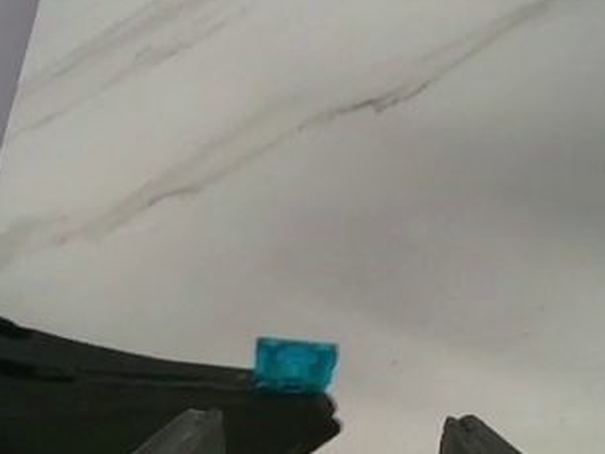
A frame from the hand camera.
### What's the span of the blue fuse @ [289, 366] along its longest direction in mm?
18 mm.

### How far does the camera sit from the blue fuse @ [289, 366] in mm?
179 mm.

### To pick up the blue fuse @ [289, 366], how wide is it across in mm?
12 mm.

